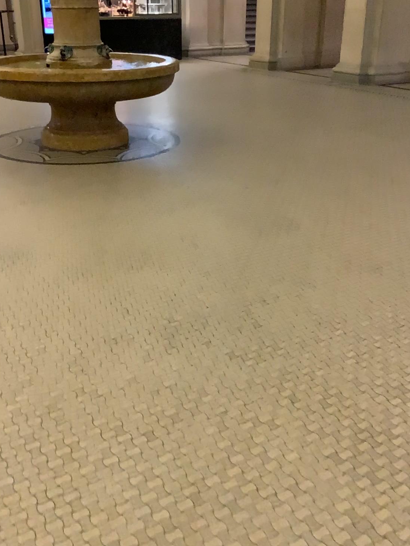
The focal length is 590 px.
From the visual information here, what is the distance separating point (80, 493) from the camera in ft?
5.79

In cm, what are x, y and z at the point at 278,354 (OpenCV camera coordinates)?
(31, 34, 247)

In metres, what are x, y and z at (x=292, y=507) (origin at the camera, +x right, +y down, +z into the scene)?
(0.25, 0.68, 1.73)

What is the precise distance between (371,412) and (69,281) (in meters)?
1.66

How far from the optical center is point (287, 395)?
7.25ft

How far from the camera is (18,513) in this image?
1695mm

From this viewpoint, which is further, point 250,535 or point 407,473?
point 407,473

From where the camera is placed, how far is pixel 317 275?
3.16m

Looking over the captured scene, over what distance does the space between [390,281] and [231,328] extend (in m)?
0.98

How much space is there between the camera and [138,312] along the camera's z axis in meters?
2.78

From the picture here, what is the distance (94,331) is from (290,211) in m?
1.97

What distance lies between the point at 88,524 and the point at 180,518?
26 cm

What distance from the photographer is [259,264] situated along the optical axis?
329 centimetres

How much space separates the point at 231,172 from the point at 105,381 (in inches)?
119

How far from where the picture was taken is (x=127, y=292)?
9.72 ft

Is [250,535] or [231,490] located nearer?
[250,535]

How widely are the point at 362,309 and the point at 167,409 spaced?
3.83 ft

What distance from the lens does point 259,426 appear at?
6.73ft

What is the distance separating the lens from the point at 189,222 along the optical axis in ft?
12.8

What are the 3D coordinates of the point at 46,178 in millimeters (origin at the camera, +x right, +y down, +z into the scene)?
(-1290, -775, 4816)
